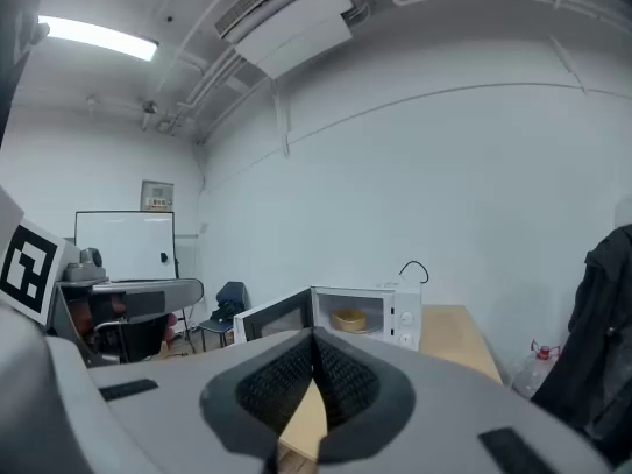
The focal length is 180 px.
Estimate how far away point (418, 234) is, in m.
0.950
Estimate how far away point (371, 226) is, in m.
1.090
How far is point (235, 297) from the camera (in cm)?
165.2
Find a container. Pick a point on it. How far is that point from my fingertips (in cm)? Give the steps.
Where the fingertips would meet: at (306, 321), depth ~ 10.7 cm
Container: at (349, 319), depth ~ 74.4 cm
Ahead = object depth - fingertip depth = 74.4 - 10.7 = 63.7 cm
Right of the fingertips ~ 15.4 cm
Down from the fingertips ~ 31.3 cm
Distance = sqrt(ahead**2 + right**2 + down**2) = sqrt(63.7**2 + 15.4**2 + 31.3**2) = 72.6 cm
